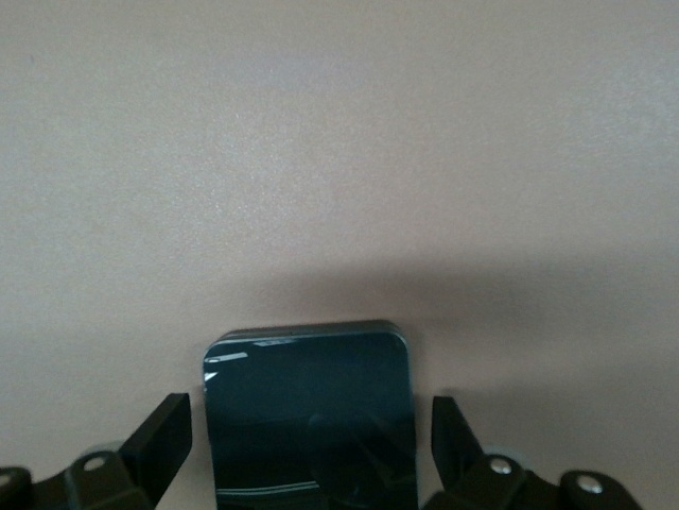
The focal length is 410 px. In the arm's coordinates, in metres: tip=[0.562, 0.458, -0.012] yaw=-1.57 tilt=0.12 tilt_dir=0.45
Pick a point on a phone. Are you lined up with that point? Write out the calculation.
Phone: pixel (307, 419)
Where the gripper would land: (315, 406)
Gap right in the picture ≈ 0.000 m
Gap up in the picture ≈ 0.004 m
Picture right, in the arm's axes = (cos(yaw), sin(yaw)) = (cos(-1.57), sin(-1.57)) = (0.001, -1.000)
Picture up, in the arm's axes = (-sin(yaw), cos(yaw)) = (1.000, 0.001)
Move = gap right × picture right + gap up × picture up = 0.000 × (0.001, -1.000) + 0.004 × (1.000, 0.001) = (0.004, 0.000) m
Target = tip + move = (0.562, 0.458) + (0.004, 0.000) = (0.566, 0.458) m
Distance to move = √(0.004² + 0.000²) = 0.004 m
Lined up (within 0.02 m)? 0.004 < 0.02, so yes
